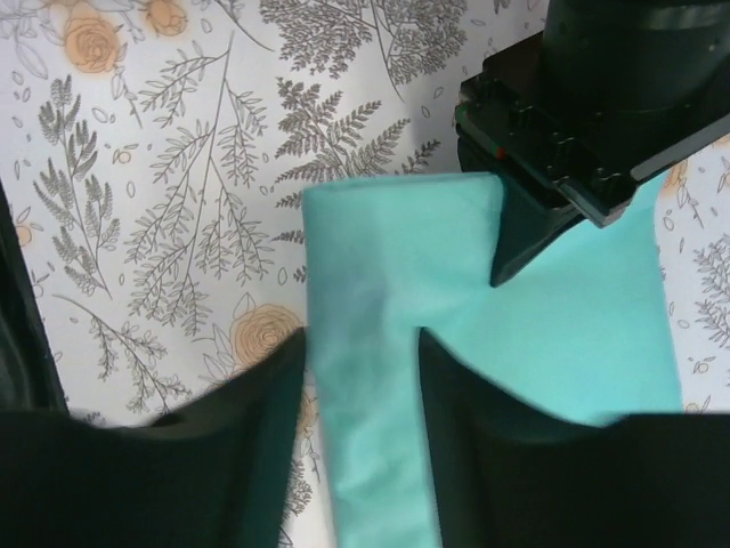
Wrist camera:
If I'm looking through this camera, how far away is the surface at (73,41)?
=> Maybe 0.221 meters.
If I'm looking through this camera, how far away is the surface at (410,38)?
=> Maybe 0.232 meters.
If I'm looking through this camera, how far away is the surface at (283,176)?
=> Maybe 0.235 meters.
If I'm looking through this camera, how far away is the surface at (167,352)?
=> Maybe 0.240 meters.
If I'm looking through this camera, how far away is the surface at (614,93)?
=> Maybe 0.141 meters.
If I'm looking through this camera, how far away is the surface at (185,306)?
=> Maybe 0.238 meters.
